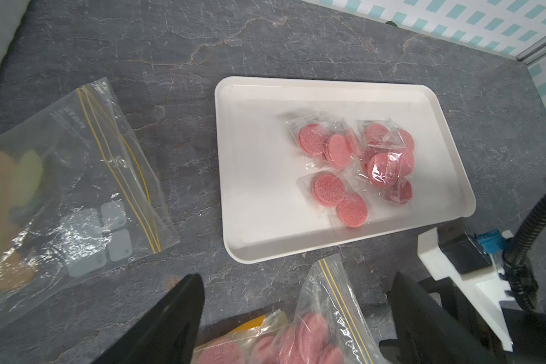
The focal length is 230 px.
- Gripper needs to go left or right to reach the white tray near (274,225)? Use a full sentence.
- To line up with the white tray near (274,225), the gripper must shift left.
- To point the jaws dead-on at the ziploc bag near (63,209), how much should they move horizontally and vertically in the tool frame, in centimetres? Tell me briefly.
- Shift 23.6 centimetres to the left and 6.4 centimetres down.
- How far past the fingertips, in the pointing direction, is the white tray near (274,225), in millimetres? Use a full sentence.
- In the pointing direction, the distance still to close between the jaws and the white tray near (274,225) is 160 millimetres.
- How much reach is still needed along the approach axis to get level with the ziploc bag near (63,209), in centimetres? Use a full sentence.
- Moving straight along its axis, the tool tip reaches the level of the ziploc bag near (63,209) after 12.7 centimetres.
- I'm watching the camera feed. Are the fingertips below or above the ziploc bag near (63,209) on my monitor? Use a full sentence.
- In the image, the fingertips are below the ziploc bag near (63,209).
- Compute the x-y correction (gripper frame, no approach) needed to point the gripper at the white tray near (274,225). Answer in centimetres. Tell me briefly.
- Go 2.5 centimetres to the left and 11.4 centimetres down.
